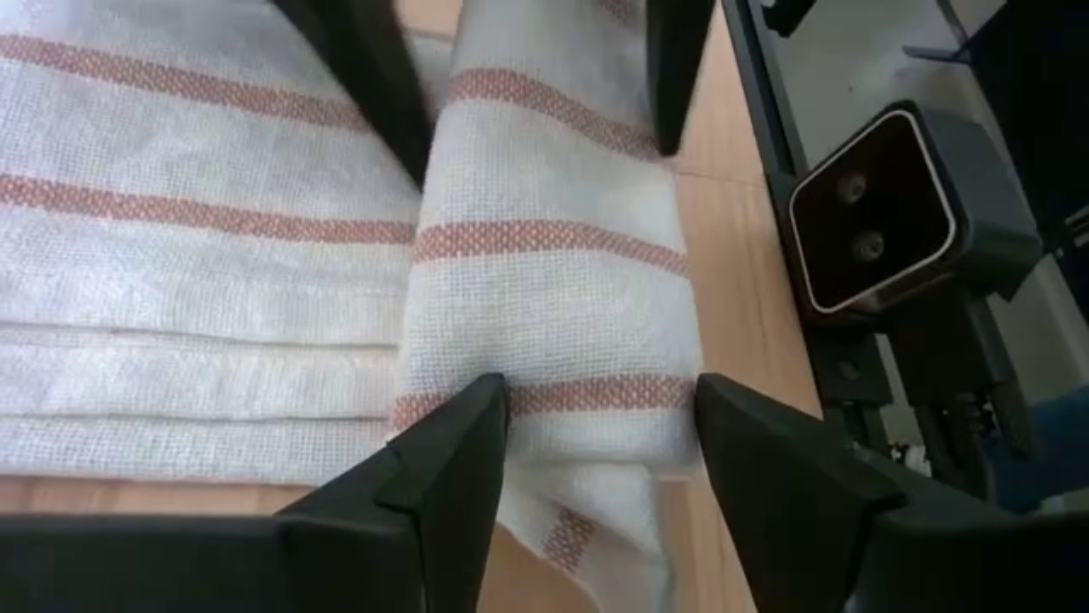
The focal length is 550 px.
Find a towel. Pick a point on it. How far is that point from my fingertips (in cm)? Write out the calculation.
Where the fingertips would meet: pixel (600, 408), depth ≈ 11.0 cm
Towel: pixel (545, 256), depth ≈ 11.4 cm
Forward = object depth − fingertip depth = 11.4 − 11.0 = 0.4 cm
Right of the fingertips ≈ -1.1 cm
Down from the fingertips ≈ -3.0 cm
Total distance = √(forward² + right² + down²) = √(0.4² + (-1.1)² + (-3.0)²) = 3.2 cm
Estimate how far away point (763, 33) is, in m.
0.234
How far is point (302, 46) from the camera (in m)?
0.164
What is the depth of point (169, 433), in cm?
11.4
